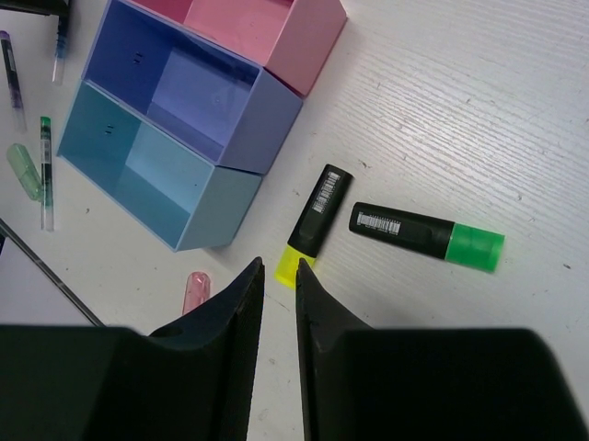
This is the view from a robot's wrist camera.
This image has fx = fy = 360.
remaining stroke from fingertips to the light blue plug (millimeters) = Not found.
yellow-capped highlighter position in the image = [315, 220]
